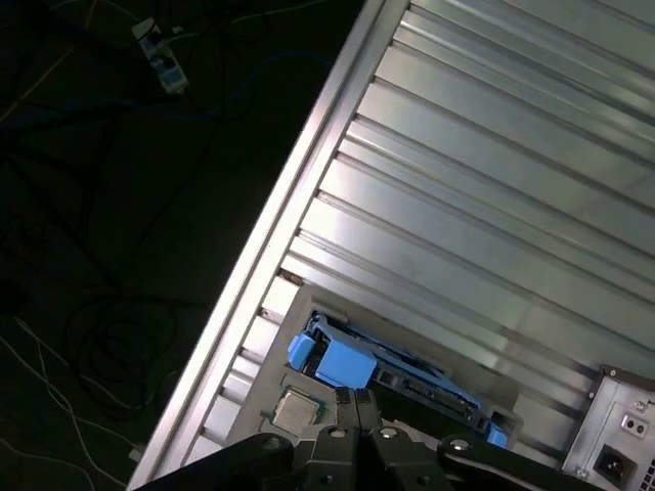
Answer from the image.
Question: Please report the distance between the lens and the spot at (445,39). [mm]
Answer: About 375 mm

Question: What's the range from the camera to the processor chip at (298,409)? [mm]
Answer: About 340 mm

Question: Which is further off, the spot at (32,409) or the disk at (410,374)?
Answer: The spot at (32,409)

